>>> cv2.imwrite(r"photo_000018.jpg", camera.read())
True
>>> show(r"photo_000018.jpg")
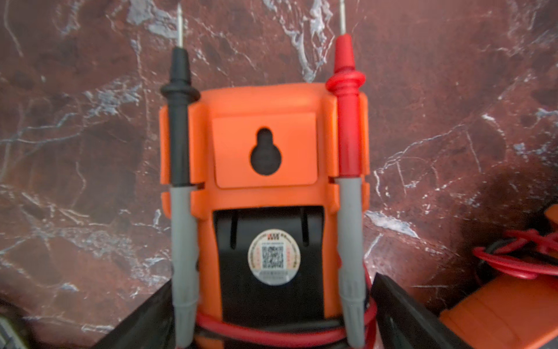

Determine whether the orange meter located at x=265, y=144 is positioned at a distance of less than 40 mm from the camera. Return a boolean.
false
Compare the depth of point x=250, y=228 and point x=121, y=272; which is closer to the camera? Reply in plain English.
Of point x=250, y=228 and point x=121, y=272, the lower depth value goes to point x=250, y=228.
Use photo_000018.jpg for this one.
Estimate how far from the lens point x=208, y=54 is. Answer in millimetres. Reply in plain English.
The depth of point x=208, y=54 is 104 mm.
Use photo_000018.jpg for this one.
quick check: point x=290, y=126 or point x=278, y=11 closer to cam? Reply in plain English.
Measured from the camera, the closer of point x=290, y=126 and point x=278, y=11 is point x=290, y=126.
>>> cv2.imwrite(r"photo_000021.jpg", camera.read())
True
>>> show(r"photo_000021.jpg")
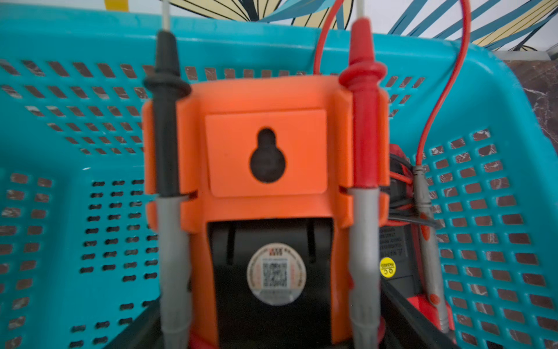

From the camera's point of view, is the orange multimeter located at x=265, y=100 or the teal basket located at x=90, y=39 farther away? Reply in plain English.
Between the teal basket located at x=90, y=39 and the orange multimeter located at x=265, y=100, the one lying at greater depth is the teal basket.
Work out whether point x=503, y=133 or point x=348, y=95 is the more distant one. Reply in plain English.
From the camera's viewpoint, the farther of point x=503, y=133 and point x=348, y=95 is point x=503, y=133.
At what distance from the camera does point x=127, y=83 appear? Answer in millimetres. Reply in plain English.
Point x=127, y=83 appears at a camera distance of 107 mm.
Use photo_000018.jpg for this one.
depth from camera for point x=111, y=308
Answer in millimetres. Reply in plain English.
Measured from the camera, point x=111, y=308 is 117 mm away.
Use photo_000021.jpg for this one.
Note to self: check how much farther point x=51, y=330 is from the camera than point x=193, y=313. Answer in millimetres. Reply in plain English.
Relative to point x=193, y=313, point x=51, y=330 is further back by 71 mm.
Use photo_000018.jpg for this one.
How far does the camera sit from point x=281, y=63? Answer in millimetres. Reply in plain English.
Judging by eye, point x=281, y=63 is 106 mm from the camera.
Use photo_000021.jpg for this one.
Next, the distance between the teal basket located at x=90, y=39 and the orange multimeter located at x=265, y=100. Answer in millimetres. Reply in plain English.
The teal basket located at x=90, y=39 and the orange multimeter located at x=265, y=100 are 91 mm apart.
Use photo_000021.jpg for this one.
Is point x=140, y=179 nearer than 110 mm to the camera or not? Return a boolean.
false
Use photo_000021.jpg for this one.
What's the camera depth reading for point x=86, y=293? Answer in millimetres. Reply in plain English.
The camera sees point x=86, y=293 at a depth of 145 mm.
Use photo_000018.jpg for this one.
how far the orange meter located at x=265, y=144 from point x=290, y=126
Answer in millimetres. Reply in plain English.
The direct distance between the orange meter located at x=265, y=144 and point x=290, y=126 works out to 12 mm.
